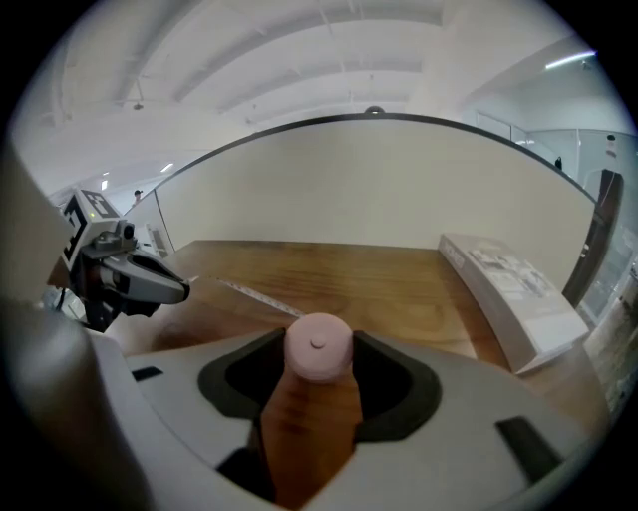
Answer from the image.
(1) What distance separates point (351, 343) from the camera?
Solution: Depth: 9.8 cm.
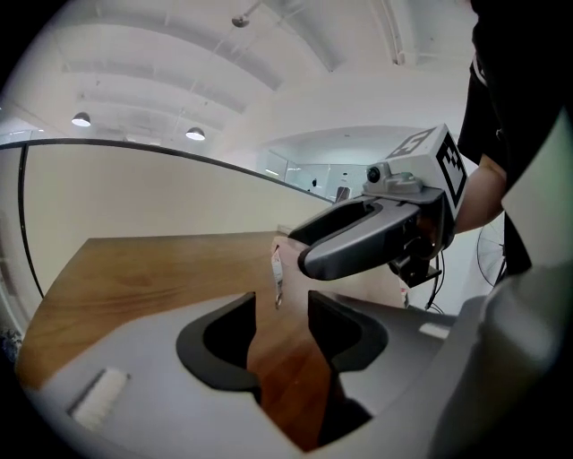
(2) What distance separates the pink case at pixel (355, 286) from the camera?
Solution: Depth: 30.2 cm.
